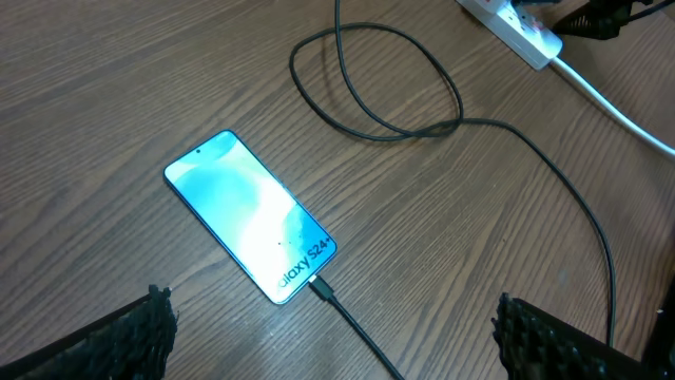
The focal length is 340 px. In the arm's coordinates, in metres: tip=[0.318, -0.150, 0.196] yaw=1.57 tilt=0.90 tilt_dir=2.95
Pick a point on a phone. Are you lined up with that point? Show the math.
Phone: pixel (272, 236)
Spot straight below the gripper: (276, 331)
Offset right in the image ≈ -0.010 m
Offset up in the image ≈ 0.077 m
Image right, in the arm's axes = (cos(yaw), sin(yaw)) = (cos(1.57), sin(1.57)) = (0.001, 1.000)
Image up, in the arm's axes = (-sin(yaw), cos(yaw)) = (-1.000, 0.001)
Move = offset right × image right + offset up × image up = -0.010 × (0.001, 1.000) + 0.077 × (-1.000, 0.001) = (-0.077, -0.010) m
Target = tip + move = (0.318, -0.150) + (-0.077, -0.010) = (0.241, -0.160) m
Distance to move = √((-0.077)² + (-0.010)²) = 0.078 m
Lined up (within 0.02 m)? 0.078 ≥ 0.02, so no
